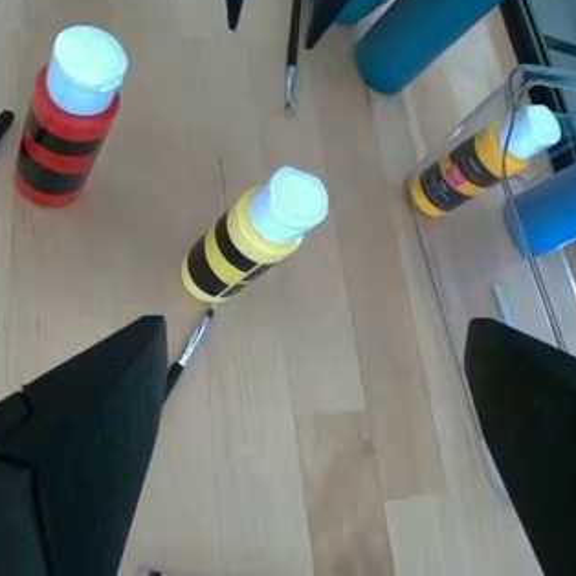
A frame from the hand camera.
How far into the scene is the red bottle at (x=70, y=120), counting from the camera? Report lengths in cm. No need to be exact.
23
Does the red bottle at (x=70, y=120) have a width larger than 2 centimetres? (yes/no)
Yes.
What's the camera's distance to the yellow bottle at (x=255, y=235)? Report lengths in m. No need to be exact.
0.25
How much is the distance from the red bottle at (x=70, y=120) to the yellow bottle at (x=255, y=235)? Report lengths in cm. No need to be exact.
9
